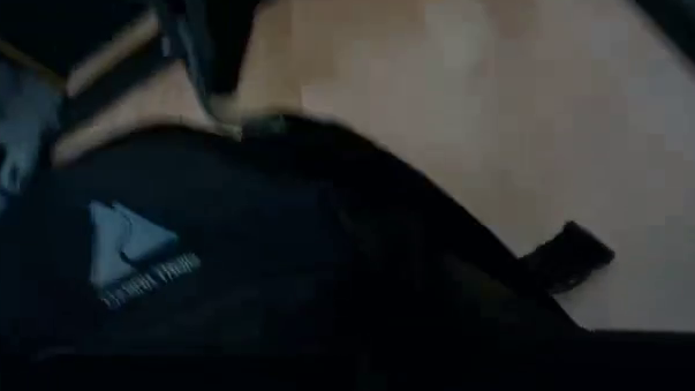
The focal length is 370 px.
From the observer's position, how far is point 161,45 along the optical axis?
55.6 cm

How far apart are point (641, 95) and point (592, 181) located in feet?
0.199

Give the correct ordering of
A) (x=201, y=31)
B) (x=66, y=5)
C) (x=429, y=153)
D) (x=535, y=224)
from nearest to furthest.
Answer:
(x=201, y=31) < (x=535, y=224) < (x=429, y=153) < (x=66, y=5)

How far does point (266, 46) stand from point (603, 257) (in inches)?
15.26

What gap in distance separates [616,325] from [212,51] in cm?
23.9

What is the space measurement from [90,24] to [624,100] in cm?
145.2

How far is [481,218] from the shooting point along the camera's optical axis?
235mm

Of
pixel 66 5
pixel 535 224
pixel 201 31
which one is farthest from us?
pixel 66 5

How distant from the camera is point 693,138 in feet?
0.638

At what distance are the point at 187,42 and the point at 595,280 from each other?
0.242m

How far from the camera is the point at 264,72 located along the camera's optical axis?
413 millimetres

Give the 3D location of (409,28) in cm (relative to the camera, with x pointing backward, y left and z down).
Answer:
(-33.0, -5.5, -14.9)

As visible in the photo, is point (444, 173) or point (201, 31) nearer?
point (201, 31)

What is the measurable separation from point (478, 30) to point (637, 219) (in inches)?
7.11

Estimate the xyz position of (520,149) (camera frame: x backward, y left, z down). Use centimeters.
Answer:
(-23.9, -11.2, -3.0)

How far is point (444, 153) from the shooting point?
264 millimetres

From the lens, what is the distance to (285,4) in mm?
448

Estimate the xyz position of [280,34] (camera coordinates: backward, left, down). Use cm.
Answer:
(-42.7, 7.6, -18.5)

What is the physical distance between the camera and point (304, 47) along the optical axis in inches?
15.53

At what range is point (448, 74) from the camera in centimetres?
28.9

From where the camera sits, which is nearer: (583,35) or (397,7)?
(583,35)

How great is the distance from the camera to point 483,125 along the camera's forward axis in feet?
0.846

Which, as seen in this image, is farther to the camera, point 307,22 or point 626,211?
point 307,22
